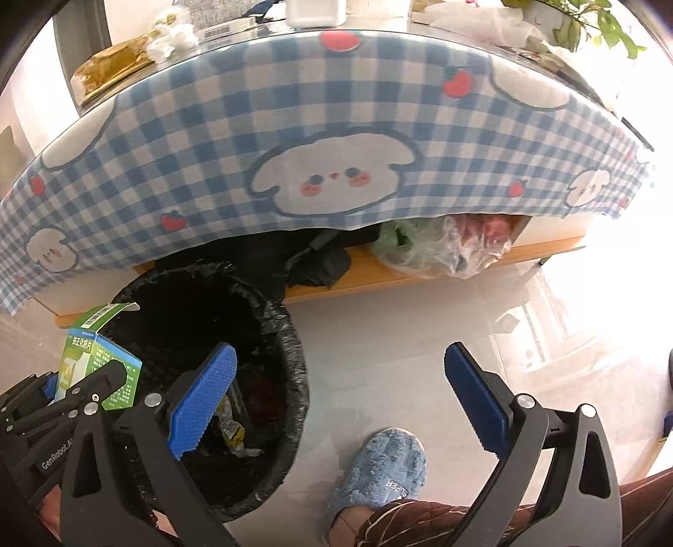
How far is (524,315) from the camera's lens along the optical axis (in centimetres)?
50.6

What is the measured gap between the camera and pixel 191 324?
0.321 meters

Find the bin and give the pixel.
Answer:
(290, 404)

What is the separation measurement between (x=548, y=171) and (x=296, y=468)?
561 mm

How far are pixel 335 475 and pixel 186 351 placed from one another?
324mm

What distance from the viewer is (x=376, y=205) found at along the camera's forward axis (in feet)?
0.707

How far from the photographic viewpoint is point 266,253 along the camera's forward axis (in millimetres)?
316

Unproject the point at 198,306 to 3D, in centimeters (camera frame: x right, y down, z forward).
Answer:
(-18.3, 4.0, 29.1)

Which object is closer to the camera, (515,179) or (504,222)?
(515,179)

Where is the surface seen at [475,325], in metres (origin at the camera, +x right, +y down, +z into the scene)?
(0.281, 0.109, 0.495)

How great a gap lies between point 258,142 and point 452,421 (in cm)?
50.5

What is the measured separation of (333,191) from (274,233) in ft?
0.471

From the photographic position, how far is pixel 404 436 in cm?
36.1

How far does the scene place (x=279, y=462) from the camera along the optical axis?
161 mm

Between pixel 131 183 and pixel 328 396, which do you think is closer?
pixel 131 183

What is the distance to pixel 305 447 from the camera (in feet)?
1.235

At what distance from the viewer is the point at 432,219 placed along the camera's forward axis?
0.963 ft

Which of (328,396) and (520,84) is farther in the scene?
(328,396)
